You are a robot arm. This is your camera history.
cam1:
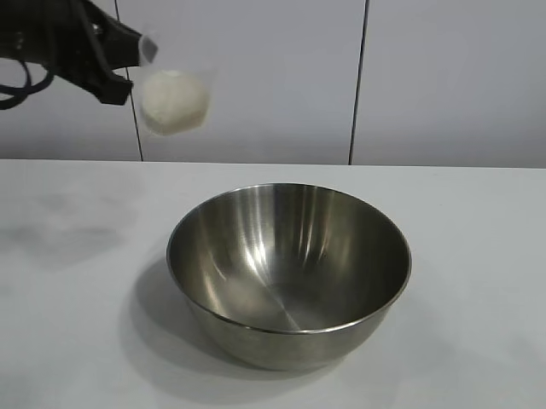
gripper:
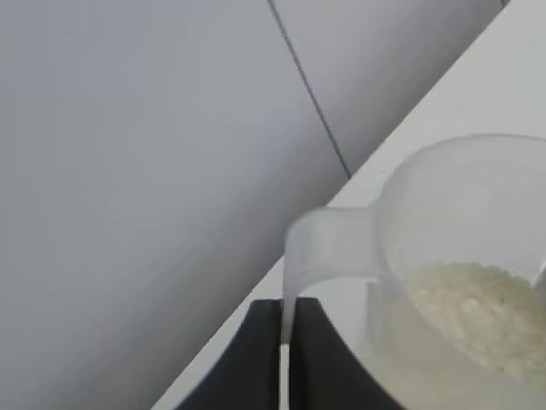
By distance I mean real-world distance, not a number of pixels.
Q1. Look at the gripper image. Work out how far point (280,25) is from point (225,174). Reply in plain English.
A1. I get 5.4 in.

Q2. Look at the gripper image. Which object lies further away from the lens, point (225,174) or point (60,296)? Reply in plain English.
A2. That's point (225,174).

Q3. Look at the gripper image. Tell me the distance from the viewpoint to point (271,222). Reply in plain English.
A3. It's roughly 21.3 in from the lens.

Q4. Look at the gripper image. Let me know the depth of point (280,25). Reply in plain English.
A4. Around 18.3 in.

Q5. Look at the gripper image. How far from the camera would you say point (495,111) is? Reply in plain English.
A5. Close to 18.7 in.

